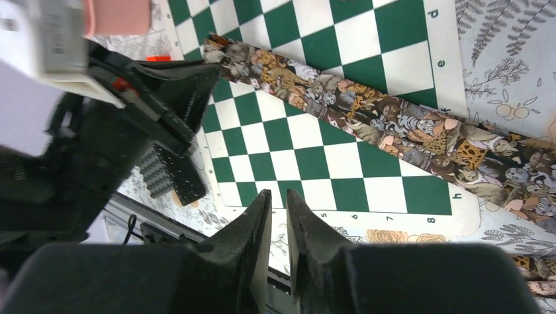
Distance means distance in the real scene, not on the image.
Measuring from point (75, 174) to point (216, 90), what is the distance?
211mm

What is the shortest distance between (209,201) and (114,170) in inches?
9.50

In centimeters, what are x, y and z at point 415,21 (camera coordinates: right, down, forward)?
(10.9, -10.7, 22.5)

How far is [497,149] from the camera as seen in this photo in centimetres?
19.4

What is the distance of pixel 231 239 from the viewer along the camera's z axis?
83mm

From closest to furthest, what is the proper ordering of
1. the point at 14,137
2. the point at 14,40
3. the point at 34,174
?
the point at 14,40
the point at 34,174
the point at 14,137

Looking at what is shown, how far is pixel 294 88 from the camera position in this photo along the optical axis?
28.8 centimetres

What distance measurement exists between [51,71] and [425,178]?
27.8cm

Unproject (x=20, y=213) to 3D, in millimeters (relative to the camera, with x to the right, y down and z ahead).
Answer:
(-150, 33, 166)

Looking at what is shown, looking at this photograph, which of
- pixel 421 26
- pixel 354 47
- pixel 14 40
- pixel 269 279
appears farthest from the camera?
pixel 269 279

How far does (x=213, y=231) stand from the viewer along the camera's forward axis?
0.468 metres

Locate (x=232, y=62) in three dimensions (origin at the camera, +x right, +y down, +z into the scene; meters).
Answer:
(-0.048, -0.099, 0.301)

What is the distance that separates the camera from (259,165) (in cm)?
36.5

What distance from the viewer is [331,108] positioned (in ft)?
0.883

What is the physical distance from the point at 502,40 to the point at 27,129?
783mm

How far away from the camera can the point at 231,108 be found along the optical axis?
14.51 inches

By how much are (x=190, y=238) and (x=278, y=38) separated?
14.86 inches

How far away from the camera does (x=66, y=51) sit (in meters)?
0.154

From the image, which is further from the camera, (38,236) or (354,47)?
(354,47)

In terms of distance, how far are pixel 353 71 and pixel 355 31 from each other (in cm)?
3.5

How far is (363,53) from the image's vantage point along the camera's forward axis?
0.255 m

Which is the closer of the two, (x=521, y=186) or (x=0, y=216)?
(x=0, y=216)

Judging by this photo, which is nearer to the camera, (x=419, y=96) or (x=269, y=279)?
(x=419, y=96)
